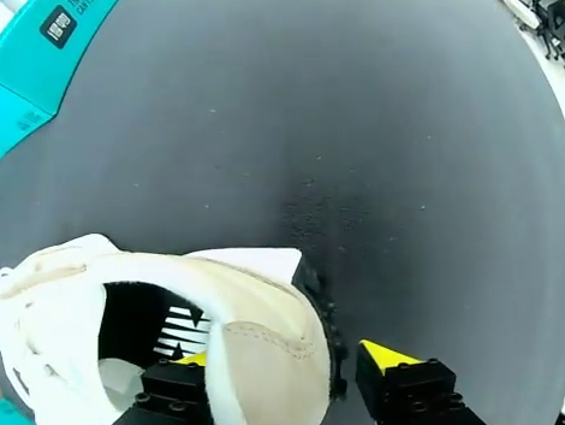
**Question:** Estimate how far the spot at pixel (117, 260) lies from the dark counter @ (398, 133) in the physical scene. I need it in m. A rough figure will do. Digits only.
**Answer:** 0.19

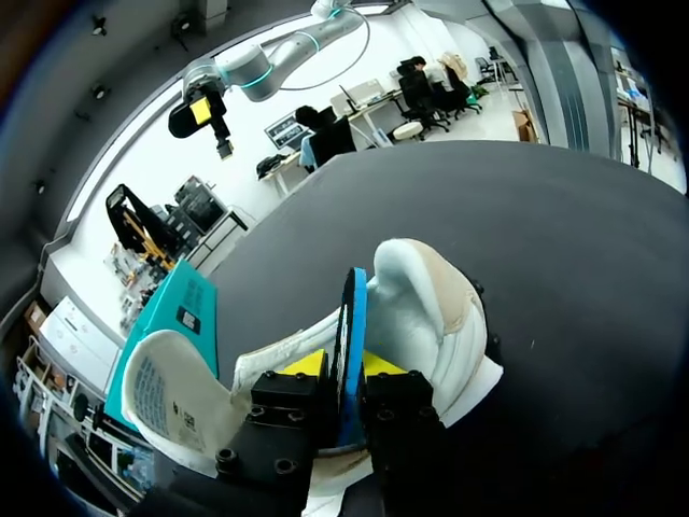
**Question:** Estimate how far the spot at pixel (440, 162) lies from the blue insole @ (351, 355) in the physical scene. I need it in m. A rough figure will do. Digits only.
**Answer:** 0.42

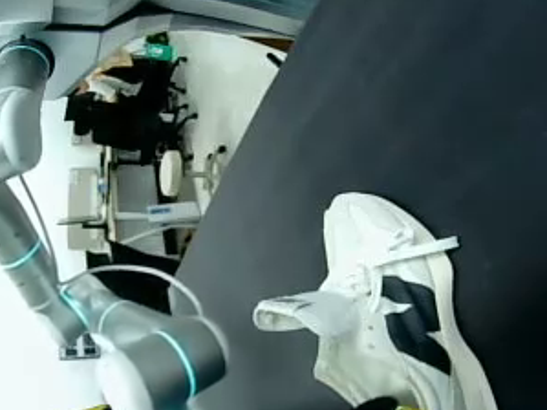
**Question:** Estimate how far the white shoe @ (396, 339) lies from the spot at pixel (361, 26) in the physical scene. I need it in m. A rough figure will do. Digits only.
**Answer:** 0.37

